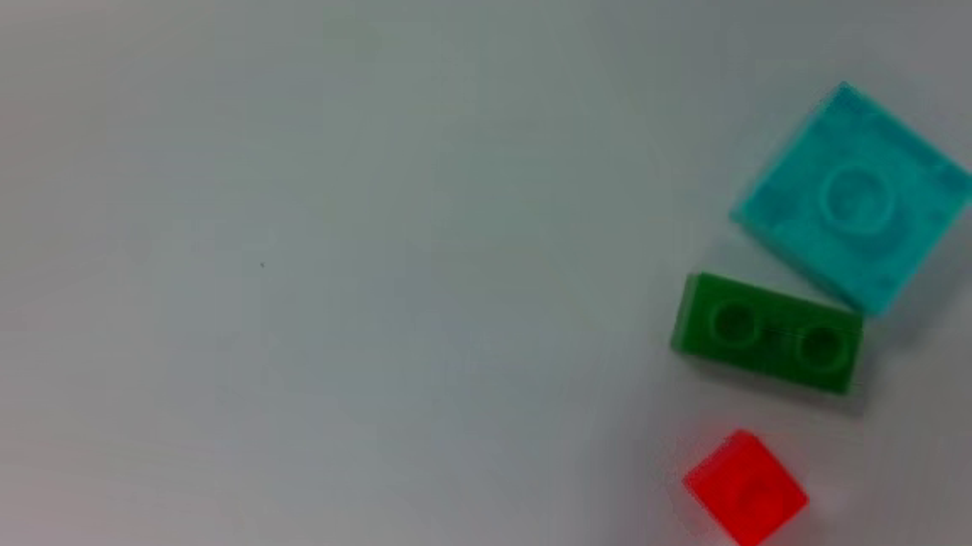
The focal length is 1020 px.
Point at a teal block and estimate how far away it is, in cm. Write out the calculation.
Location: (854, 198)
Endpoints: (786, 148), (928, 256)
Apparent size = sqrt((928 - 786)^2 + (256 - 148)^2) = 178 px
Physical size ≈ 3.3 cm
Depth = focal length * physical size / apparent size = 1020 * 3.3 / 178 = 18.9 cm
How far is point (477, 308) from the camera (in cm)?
20.5
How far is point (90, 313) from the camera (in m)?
0.206
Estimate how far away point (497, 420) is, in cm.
20.3
